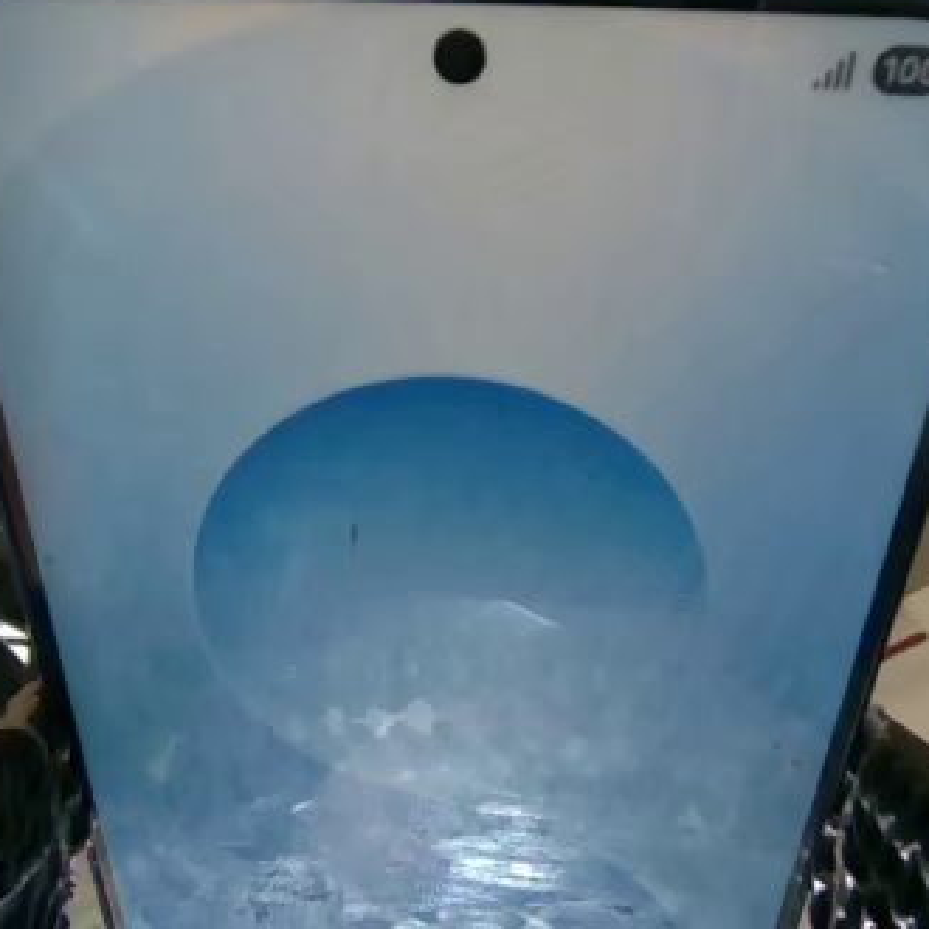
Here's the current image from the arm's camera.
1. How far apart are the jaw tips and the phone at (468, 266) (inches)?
The gap is 2.1 in.
